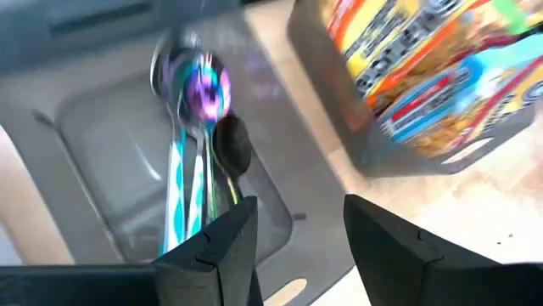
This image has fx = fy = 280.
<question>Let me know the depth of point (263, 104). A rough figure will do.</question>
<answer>0.24 m.</answer>
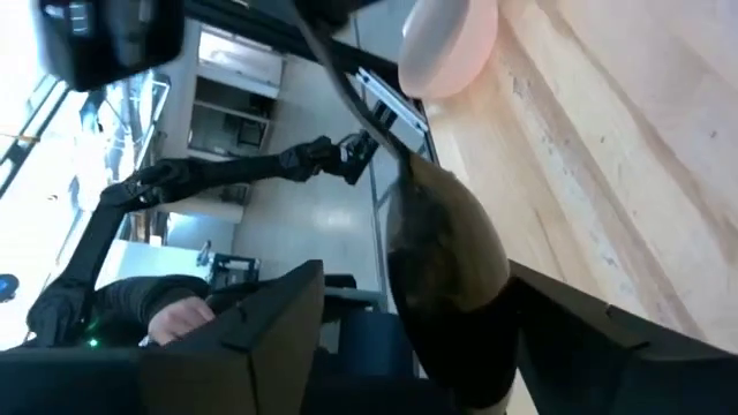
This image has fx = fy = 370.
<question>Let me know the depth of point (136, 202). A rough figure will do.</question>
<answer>0.65 m.</answer>
